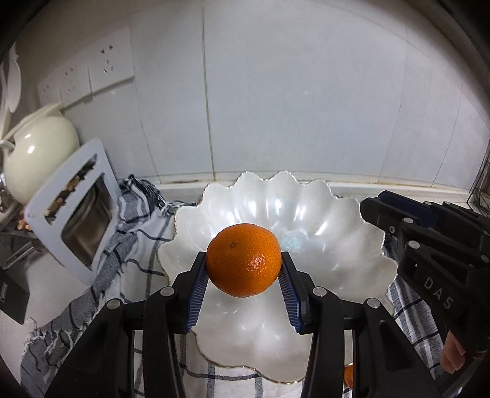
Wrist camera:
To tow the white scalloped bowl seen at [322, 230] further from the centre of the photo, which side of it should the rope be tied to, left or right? right
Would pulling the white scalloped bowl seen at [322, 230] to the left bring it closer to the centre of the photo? yes
